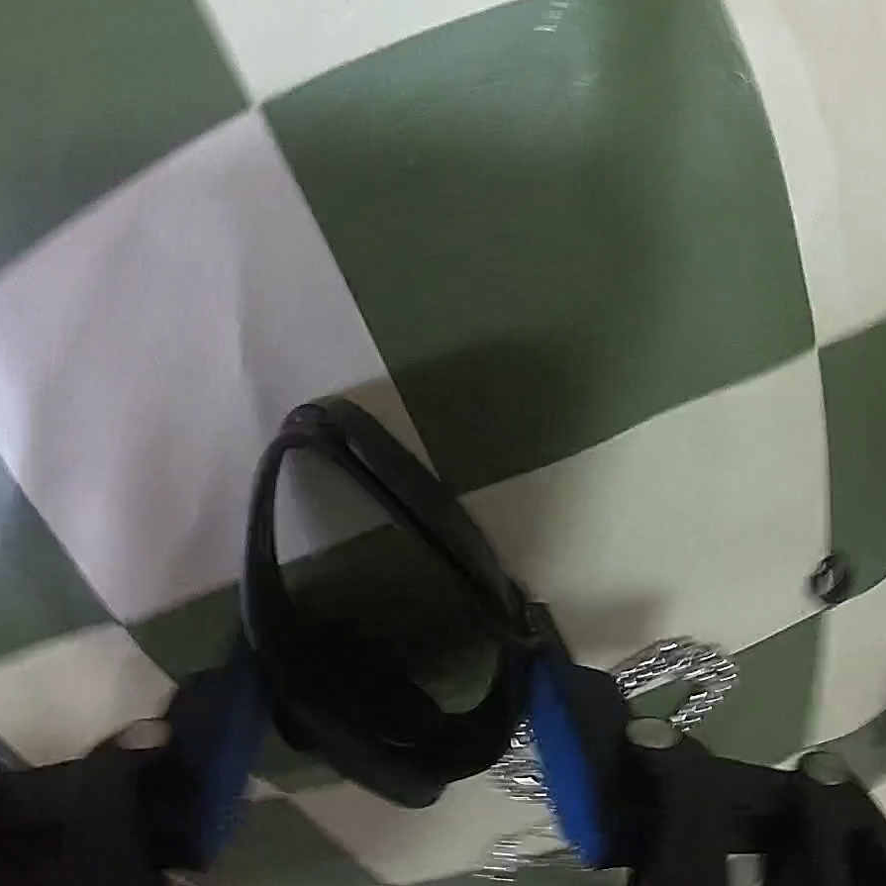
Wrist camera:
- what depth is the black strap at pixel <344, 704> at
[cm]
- Maybe 11.0 centimetres.
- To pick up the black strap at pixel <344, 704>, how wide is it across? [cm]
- The black strap at pixel <344, 704>: about 4.6 centimetres.
